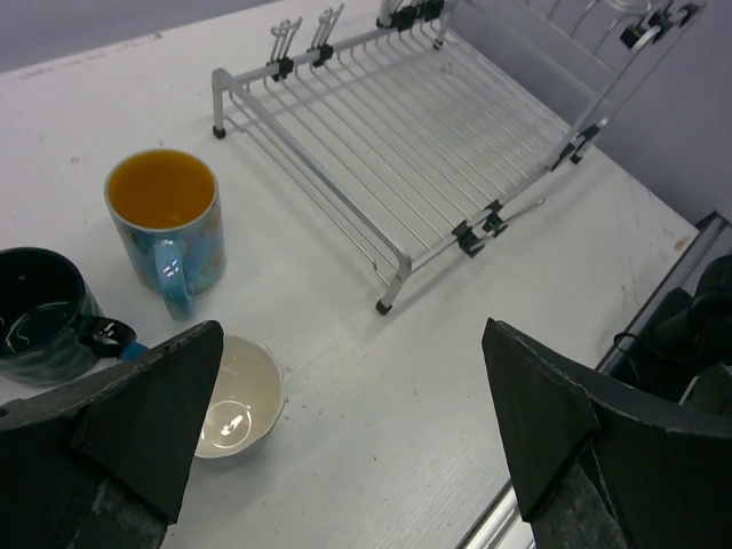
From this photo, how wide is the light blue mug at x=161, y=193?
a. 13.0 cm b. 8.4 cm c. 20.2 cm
b. 8.4 cm

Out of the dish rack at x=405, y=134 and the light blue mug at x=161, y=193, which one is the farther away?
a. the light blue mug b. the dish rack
b. the dish rack

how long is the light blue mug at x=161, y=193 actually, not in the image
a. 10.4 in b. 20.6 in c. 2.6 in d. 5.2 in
d. 5.2 in

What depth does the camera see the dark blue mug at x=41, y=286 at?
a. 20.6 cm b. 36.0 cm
b. 36.0 cm

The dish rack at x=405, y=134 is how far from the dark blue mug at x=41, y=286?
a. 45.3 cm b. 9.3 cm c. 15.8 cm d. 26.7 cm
a. 45.3 cm

